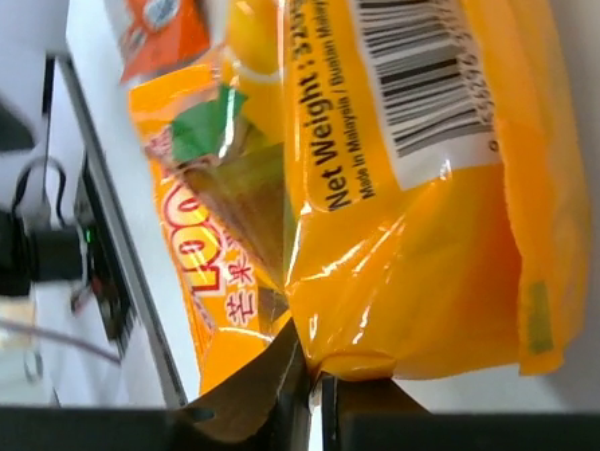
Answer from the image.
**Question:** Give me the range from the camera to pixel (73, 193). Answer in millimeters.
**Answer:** 685 millimetres.

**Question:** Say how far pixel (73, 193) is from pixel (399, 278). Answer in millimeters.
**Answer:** 667 millimetres.

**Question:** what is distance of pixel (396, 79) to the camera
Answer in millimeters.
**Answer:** 102 millimetres.

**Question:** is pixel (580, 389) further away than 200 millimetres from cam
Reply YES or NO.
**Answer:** NO.

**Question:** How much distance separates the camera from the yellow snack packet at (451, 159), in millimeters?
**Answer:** 96 millimetres.

